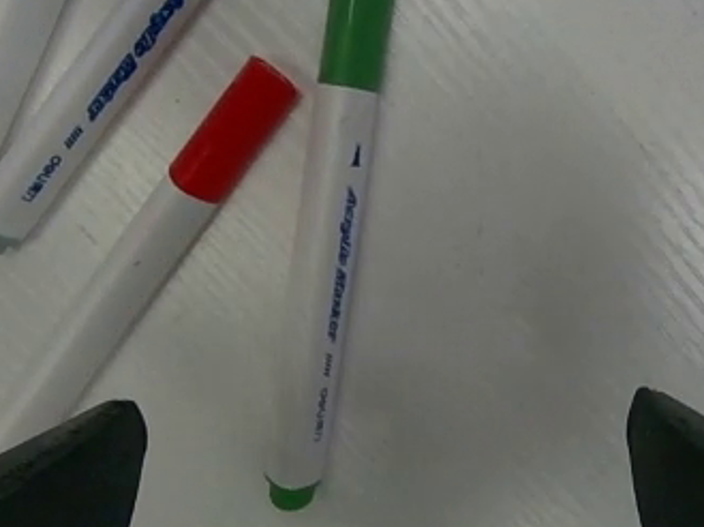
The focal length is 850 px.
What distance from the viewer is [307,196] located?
178 mm

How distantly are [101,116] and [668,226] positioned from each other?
12.0 cm

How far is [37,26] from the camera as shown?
180 mm

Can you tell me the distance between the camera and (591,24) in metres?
0.168

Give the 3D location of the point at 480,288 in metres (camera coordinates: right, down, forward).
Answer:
(0.028, 0.005, 0.181)

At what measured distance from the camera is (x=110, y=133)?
186 mm

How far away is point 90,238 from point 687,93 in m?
0.131

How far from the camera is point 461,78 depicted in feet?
0.571

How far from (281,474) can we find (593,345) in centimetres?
7.4

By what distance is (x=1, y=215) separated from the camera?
0.185 m

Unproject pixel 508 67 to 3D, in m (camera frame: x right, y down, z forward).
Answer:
(0.032, -0.040, 0.172)

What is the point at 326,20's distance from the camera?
0.172 meters

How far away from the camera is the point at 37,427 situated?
0.647ft

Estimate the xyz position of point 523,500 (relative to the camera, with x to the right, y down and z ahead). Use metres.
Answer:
(0.039, 0.054, 0.188)

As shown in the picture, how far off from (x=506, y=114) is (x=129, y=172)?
8.1cm

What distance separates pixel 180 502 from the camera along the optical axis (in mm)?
199

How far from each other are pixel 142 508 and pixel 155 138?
0.086 m

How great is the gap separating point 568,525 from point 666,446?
0.237 ft
